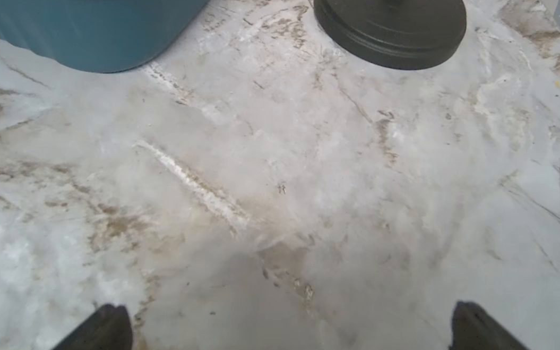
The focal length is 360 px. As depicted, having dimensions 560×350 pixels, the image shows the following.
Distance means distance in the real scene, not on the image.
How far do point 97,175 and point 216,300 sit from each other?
8.0 cm

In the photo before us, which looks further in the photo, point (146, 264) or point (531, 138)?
point (531, 138)

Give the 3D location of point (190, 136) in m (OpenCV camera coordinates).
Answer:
(-0.047, -0.020, 0.190)

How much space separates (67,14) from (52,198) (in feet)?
0.26

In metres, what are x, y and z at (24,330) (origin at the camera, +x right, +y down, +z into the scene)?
(-0.094, 0.052, 0.145)

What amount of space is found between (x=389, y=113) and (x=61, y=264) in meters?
0.18

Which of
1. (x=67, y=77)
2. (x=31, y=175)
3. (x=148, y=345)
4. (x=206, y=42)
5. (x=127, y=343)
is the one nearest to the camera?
(x=127, y=343)

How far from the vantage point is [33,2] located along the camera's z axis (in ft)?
0.50

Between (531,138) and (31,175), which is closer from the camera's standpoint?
(31,175)

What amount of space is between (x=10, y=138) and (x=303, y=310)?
0.16 meters

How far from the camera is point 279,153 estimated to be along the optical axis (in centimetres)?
19.0

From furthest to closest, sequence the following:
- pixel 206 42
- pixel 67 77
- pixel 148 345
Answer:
1. pixel 206 42
2. pixel 67 77
3. pixel 148 345

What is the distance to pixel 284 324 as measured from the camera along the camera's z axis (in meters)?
0.15

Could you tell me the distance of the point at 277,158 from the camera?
0.19 meters

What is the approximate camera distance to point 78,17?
159mm

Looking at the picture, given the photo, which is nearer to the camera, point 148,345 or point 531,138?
point 148,345

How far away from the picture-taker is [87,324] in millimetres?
91

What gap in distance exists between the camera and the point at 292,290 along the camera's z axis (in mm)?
160

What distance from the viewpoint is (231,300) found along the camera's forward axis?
15.6 centimetres

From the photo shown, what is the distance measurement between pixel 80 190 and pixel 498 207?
0.680 ft

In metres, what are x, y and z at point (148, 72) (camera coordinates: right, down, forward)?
(-0.077, -0.057, 0.207)

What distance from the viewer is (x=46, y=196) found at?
0.553 ft
